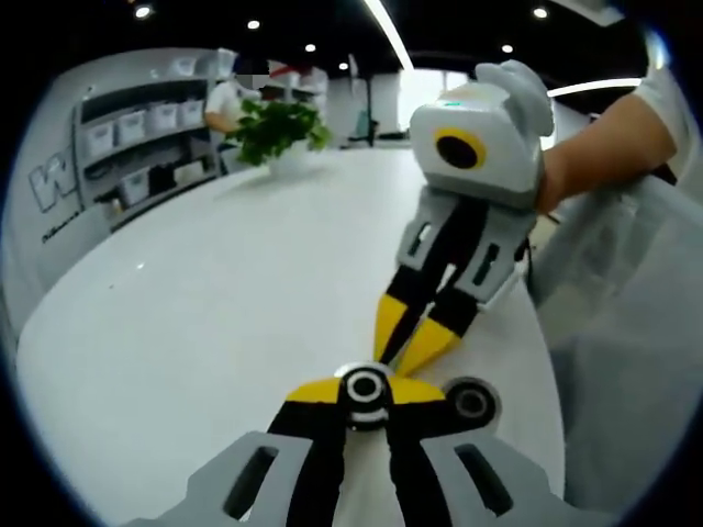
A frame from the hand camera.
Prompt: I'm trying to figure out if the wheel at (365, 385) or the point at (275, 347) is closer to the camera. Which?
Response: the wheel at (365, 385)

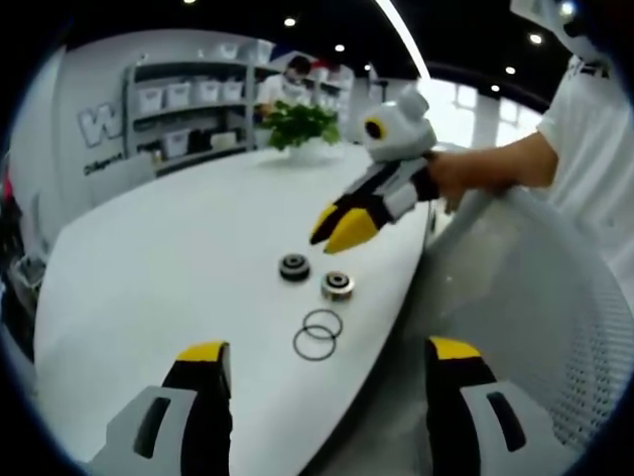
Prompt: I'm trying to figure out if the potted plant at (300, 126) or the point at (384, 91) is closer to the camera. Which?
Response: the potted plant at (300, 126)

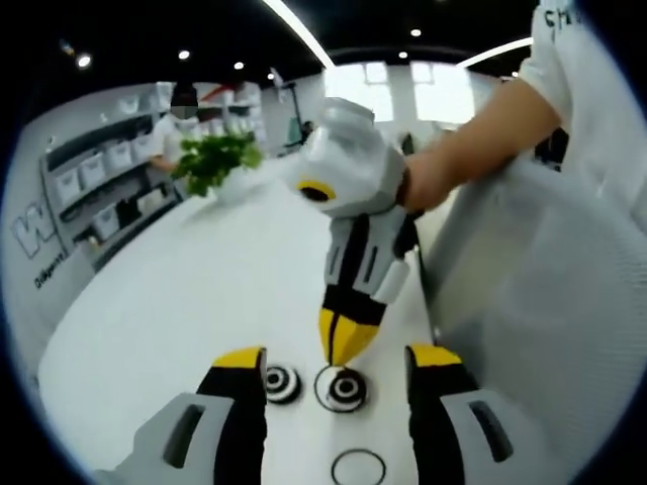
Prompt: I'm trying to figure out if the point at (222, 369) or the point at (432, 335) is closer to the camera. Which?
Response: the point at (222, 369)

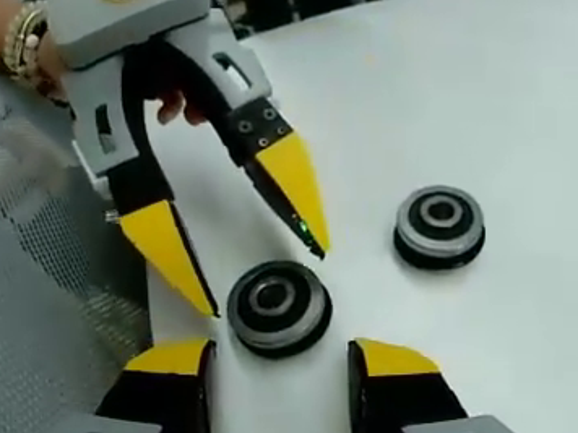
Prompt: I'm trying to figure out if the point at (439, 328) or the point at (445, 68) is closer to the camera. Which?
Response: the point at (439, 328)

